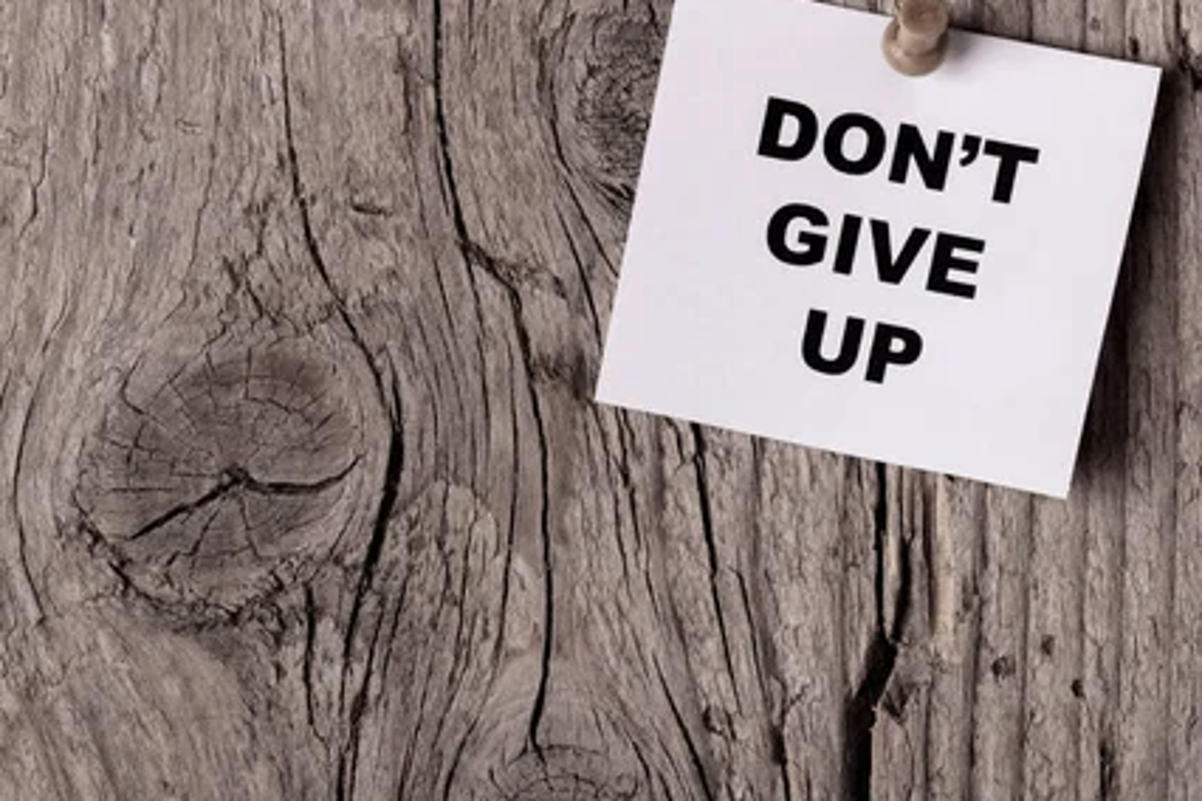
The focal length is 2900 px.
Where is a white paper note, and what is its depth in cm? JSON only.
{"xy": [876, 241], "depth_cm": 47.7}
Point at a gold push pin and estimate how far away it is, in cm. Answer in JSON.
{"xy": [918, 26], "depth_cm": 46.5}
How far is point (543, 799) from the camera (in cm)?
48.6
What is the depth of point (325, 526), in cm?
48.6
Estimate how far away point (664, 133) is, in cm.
47.9
